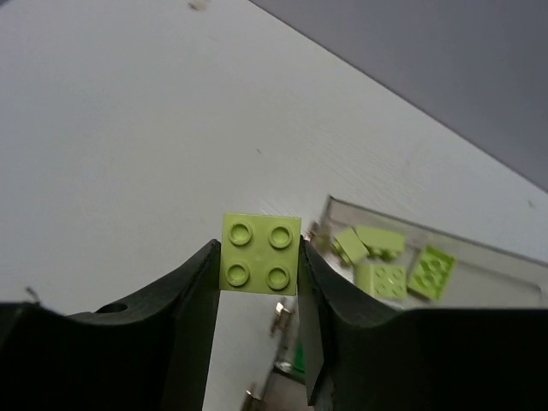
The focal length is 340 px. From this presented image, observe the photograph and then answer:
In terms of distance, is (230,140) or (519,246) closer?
(519,246)

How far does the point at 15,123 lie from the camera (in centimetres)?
45.9

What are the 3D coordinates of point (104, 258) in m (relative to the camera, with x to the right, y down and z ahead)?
(-0.196, 0.055, 0.384)

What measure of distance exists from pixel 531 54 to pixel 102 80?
19.54 inches

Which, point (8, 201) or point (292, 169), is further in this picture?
point (8, 201)

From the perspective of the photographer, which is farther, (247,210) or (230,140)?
(230,140)

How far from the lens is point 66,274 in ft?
1.254

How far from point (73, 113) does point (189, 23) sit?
0.684ft

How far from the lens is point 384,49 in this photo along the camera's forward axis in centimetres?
38.0

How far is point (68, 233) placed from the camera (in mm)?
398

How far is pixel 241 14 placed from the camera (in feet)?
1.571

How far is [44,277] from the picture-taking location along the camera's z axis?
0.384 meters

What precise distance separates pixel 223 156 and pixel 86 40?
0.301 meters

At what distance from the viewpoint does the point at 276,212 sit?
0.380m

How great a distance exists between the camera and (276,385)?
1.060ft

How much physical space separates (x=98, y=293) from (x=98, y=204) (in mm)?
108

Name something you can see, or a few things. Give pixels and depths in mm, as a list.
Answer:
- container [479,261]: 338 mm

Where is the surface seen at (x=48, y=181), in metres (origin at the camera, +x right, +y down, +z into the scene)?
(-0.289, -0.038, 0.424)
